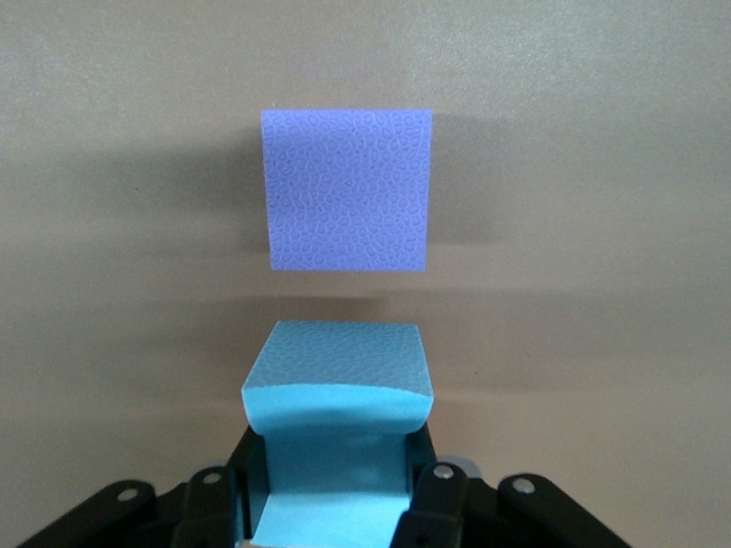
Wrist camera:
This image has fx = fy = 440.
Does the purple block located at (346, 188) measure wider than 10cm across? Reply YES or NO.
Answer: NO
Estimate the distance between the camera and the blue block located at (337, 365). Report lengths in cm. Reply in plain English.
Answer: The camera is 15.1cm from the blue block located at (337, 365).
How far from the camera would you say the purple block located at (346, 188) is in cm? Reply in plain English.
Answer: Depth: 15.6cm.
